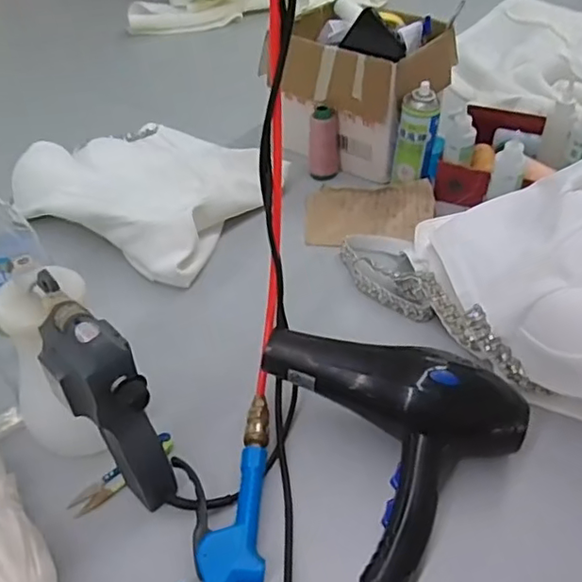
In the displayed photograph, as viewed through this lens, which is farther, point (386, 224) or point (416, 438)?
point (386, 224)

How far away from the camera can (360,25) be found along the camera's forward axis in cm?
75.7

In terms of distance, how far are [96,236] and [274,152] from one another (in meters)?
0.35

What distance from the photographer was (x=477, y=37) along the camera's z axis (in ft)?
4.16

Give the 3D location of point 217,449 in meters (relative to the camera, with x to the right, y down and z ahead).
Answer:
(-0.074, 0.160, 0.593)

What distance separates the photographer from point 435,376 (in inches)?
19.87

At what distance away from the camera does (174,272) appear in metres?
0.71

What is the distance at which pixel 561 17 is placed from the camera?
1238mm

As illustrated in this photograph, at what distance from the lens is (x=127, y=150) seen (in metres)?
0.91

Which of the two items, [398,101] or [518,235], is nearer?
[518,235]

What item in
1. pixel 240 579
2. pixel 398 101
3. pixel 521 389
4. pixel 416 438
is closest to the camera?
pixel 240 579

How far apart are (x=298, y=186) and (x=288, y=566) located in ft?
1.81

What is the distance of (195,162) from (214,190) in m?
0.10

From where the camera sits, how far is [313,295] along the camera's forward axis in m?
0.73

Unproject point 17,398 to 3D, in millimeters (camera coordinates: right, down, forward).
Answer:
(-255, 100, 551)

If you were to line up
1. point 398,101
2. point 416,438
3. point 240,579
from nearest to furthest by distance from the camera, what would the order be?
point 240,579 → point 416,438 → point 398,101

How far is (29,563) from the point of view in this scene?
0.44 meters

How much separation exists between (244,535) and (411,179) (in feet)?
1.80

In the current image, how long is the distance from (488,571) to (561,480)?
4.66 inches

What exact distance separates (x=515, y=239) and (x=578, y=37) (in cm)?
79.1

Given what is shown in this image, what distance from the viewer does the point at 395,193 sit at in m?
0.85

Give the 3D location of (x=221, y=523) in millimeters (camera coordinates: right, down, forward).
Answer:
(-58, 195, 490)

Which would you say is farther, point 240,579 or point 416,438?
point 416,438
